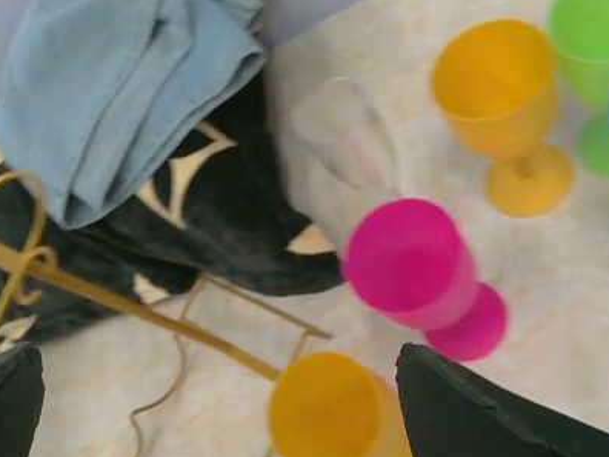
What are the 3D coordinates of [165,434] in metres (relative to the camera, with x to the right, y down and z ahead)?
(-0.153, 0.227, 0.637)

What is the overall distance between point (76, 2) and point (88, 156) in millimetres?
147

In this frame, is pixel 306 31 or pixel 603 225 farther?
pixel 306 31

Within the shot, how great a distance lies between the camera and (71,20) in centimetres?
57.4

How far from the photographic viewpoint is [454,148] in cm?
62.1

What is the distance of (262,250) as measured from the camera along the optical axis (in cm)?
59.1

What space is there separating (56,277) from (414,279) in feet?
0.869

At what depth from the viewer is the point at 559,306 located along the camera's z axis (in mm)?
515

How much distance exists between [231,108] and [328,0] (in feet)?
0.773

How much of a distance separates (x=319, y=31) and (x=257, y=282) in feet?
1.128

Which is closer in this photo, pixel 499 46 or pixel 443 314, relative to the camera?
pixel 443 314

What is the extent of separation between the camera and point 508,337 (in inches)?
20.57

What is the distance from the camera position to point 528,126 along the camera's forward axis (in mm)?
442

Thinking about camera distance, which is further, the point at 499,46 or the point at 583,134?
the point at 583,134

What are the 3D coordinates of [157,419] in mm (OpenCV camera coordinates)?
(-164, 214, 650)

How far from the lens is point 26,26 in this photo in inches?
23.30

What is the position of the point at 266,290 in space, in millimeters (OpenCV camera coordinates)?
(-40, 65, 630)

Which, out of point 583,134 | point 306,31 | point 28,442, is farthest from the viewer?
point 306,31

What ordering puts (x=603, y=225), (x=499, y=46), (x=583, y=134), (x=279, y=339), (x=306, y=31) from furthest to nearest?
(x=306, y=31) > (x=279, y=339) > (x=583, y=134) > (x=603, y=225) > (x=499, y=46)

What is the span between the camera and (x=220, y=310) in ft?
2.198

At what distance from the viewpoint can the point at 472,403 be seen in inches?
4.21

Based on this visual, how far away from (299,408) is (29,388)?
0.299m

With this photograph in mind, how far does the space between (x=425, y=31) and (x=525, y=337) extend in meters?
0.362
